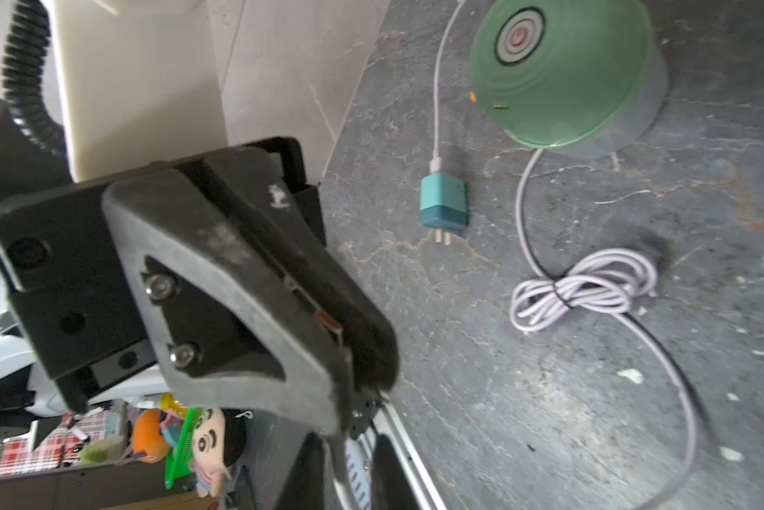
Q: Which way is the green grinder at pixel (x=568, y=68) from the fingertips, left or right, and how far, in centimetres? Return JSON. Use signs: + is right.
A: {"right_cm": 10.6}
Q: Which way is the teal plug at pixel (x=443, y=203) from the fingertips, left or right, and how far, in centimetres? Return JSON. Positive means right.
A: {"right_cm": 8.3}
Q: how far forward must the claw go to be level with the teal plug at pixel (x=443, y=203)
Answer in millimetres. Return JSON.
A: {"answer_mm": 263}
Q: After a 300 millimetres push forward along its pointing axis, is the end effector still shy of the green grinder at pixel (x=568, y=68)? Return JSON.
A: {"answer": false}
